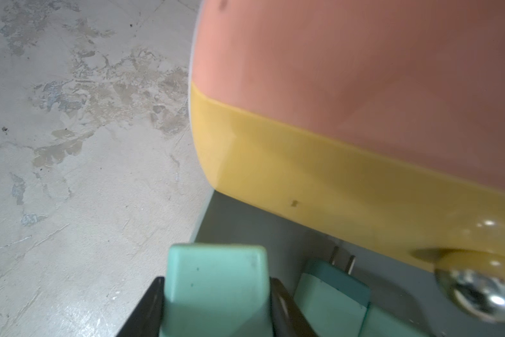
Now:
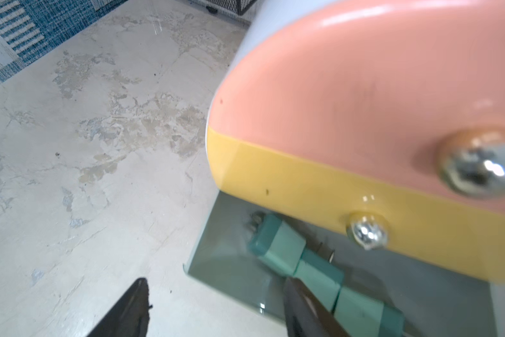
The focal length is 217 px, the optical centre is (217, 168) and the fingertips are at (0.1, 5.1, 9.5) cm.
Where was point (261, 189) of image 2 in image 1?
[284, 199]
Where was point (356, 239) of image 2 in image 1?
[458, 297]
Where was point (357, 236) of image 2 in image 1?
[465, 294]
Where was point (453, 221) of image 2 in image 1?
out of view
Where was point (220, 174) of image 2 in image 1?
[213, 168]
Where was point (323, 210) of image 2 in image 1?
[394, 238]
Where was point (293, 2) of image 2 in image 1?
out of view
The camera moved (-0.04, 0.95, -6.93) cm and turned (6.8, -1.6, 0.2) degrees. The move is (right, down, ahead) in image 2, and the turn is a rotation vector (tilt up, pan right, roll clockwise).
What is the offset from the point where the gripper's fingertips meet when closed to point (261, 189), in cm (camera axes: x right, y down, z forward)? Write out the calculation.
Same point in image 1: (284, 199)
Lens distortion: small
With the camera's turn undone = (284, 199) rotated by (-6.8, 1.6, -0.2) degrees = (293, 226)
Shift in y = 226 - 189 = 37 px
Pixels from centre = 226 - 168 = 58 px
Depth = (focal length * move down - pixels from centre * move ahead) / shift = (217 * 0.95 - 58 * (-6.93)) / 37 = (206.15 - (-401.94)) / 37 = 608.09 / 37 = 16.4 cm
Right of the camera = (x - centre x) * depth / focal length = (261 - 217) * 16.4 / 217 = 3.3 cm
Down from the camera = (y - centre y) * depth / focal length = (189 - 168) * 16.4 / 217 = 1.6 cm
Offset = (right, down, depth) - fingertips = (3.3, 1.6, 16.4) - (0.1, 5.1, 9.5) = (3.2, -3.5, 6.9) cm
Is that point where the fingertips would close? no
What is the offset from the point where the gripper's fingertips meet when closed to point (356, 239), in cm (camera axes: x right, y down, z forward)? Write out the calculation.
Same point in image 1: (458, 297)
Lens distortion: small
With the camera's turn undone = (458, 297) rotated by (-6.8, 1.6, -0.2) degrees = (494, 339)
Shift in x = 494 - 356 = 138 px
Pixels from centre = 494 - 217 = 277 px
Depth = (focal length * move right - pixels from centre * move ahead) / shift = (217 * (-0.04) - 277 * (-6.93)) / 138 = (-8.68 - (-1919.61)) / 138 = 1910.93 / 138 = 13.8 cm
Right of the camera ≈ 8.9 cm
Down from the camera ≈ 4.2 cm
Offset = (right, down, depth) - fingertips = (8.9, 4.2, 13.8) - (0.1, 5.1, 9.5) = (8.8, -0.9, 4.3) cm
Is that point where the fingertips would close? no
